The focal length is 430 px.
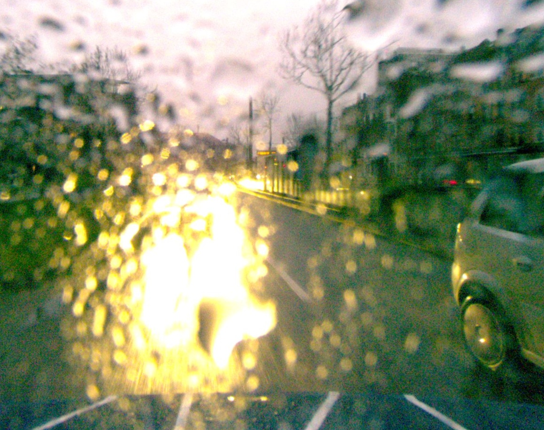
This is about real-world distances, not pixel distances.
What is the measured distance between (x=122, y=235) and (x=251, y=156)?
93.7 ft

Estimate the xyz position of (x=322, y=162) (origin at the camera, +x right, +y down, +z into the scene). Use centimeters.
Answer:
(231, -269, 2235)

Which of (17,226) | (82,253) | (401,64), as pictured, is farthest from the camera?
(401,64)

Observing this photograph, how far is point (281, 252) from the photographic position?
362 inches

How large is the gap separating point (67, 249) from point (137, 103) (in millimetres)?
23551

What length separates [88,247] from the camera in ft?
28.3

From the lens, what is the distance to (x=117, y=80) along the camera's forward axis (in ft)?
88.4

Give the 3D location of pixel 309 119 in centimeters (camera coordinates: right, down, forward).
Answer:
(447, -1242, 5662)

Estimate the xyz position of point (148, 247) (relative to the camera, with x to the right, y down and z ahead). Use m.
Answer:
(-3.42, 0.87, 11.44)

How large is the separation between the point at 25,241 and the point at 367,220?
9.02 metres

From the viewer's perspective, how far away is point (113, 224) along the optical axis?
12.1 m

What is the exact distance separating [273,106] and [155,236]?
21.8m

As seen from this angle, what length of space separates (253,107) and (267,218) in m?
24.4

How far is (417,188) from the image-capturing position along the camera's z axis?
34461 millimetres

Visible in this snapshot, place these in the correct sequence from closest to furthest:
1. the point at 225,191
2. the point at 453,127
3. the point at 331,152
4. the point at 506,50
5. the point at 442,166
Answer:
the point at 331,152 < the point at 225,191 < the point at 442,166 < the point at 506,50 < the point at 453,127

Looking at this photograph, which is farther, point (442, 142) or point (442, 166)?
point (442, 142)

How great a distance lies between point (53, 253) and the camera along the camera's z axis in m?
7.74

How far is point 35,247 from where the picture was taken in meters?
8.24

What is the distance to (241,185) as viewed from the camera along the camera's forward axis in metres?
44.1

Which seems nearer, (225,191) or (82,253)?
(82,253)

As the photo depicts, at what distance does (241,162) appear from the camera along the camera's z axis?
50.3m

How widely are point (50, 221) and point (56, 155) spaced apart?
4042 centimetres
